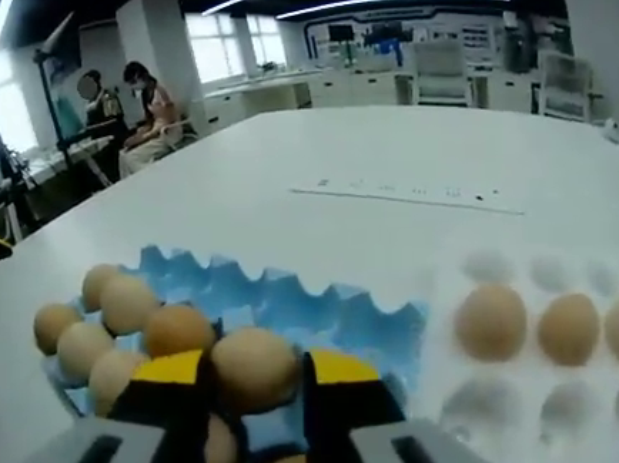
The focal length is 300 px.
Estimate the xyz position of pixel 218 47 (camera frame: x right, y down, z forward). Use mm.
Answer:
(-1640, -3603, 4844)

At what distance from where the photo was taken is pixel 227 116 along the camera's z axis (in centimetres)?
299.7

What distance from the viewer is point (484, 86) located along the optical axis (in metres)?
1.882

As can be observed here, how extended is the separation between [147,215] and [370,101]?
2.280m

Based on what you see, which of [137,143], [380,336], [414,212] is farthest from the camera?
[137,143]

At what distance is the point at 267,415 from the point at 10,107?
181.35 inches

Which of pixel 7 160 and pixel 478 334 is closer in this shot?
pixel 478 334

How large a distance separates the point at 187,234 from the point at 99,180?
1959 mm

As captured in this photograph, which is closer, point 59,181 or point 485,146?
point 485,146

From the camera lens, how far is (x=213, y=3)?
4.091 meters

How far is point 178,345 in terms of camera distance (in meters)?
0.126

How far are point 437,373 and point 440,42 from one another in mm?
2369

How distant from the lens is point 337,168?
0.429 m

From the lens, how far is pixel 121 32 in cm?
297.5

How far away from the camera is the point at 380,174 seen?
393 millimetres

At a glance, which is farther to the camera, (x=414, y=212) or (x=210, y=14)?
(x=210, y=14)

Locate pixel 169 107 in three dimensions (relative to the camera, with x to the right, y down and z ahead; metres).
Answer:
(-1.024, -0.931, 1.914)

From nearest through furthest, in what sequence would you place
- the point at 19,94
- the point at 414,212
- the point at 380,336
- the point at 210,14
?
the point at 380,336 < the point at 414,212 < the point at 19,94 < the point at 210,14

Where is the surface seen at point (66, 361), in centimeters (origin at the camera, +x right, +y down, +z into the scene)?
(-13.1, 7.8, 11.5)

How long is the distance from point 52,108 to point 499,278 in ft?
6.369

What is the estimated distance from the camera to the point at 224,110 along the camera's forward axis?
297.3cm

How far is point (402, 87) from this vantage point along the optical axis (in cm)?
218.5

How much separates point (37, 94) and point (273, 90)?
3311 mm
